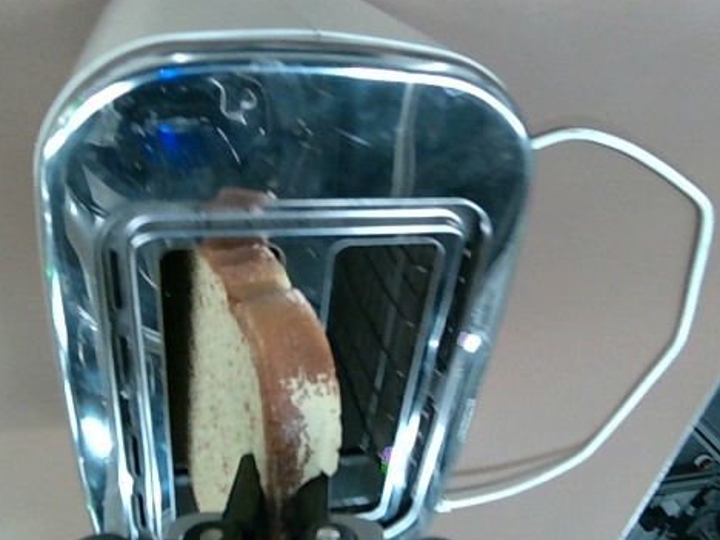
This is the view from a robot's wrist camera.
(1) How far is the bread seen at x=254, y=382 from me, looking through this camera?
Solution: About 5.6 inches from the camera.
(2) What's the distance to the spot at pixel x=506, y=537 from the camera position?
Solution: It's about 25.8 inches away.
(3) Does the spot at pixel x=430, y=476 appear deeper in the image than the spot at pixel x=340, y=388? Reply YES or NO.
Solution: NO
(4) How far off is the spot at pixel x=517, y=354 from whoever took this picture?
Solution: About 19.7 inches.
